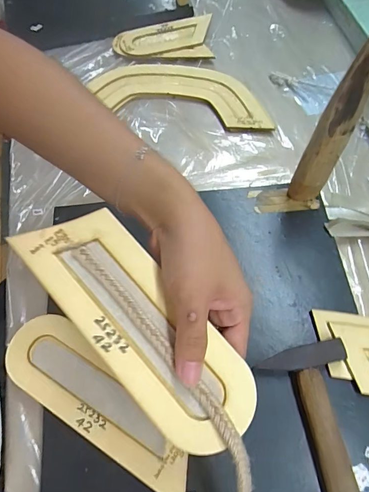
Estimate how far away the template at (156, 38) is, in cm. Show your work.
Opposite edges: (112, 47), (209, 27)
Actual span ≈ 15.6 cm
Apparent span = √((209 − 112)² + (47 − 27)²) = 99 px
Focal length ≈ 350 px
Distance from the camera = focal length × actual span ÷ apparent span = 350 × 15.6 ÷ 99 = 55.2 cm
